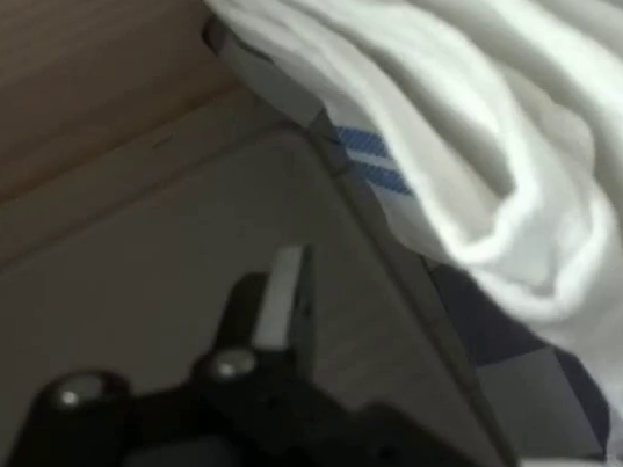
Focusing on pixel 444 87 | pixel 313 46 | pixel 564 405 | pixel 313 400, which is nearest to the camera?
pixel 313 400

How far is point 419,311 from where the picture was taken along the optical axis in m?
0.391

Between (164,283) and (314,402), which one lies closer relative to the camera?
(314,402)

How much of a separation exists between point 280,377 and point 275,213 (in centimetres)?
27.7

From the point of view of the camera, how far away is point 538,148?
117 mm

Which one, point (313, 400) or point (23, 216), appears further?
point (23, 216)

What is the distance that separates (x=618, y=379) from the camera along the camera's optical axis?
137 millimetres

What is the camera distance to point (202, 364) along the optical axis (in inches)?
4.68

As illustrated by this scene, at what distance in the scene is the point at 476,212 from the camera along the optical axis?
0.399 ft

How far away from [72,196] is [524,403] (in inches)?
8.25

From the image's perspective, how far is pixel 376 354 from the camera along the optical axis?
38.4 centimetres

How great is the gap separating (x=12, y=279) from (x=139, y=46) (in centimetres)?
12.1

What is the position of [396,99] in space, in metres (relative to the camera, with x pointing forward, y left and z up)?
(0.138, -0.014, 0.022)

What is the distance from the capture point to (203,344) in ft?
1.225

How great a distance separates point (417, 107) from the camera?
0.140 metres

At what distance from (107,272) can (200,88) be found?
0.089 meters

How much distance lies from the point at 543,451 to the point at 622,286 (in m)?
0.231

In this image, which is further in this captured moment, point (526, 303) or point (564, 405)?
point (564, 405)

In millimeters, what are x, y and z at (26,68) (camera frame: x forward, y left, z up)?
(288, 94, 55)

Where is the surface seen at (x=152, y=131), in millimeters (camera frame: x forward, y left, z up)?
(389, 71, 46)

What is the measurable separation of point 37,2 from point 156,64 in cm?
7.9

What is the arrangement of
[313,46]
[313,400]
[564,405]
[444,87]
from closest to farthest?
[313,400], [444,87], [313,46], [564,405]

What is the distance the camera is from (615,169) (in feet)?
0.408
